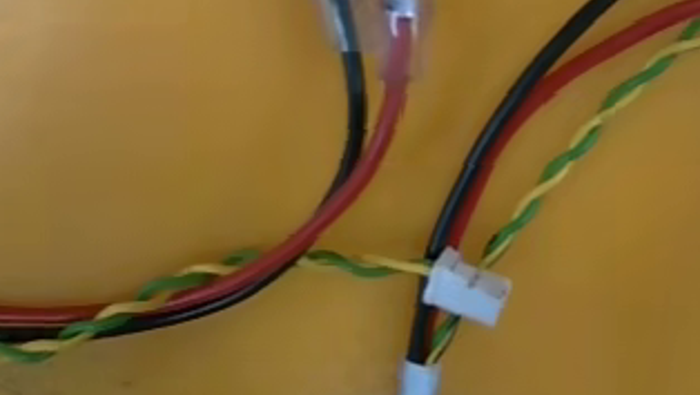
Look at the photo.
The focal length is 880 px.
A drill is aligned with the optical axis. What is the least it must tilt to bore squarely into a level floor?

~24 degrees.

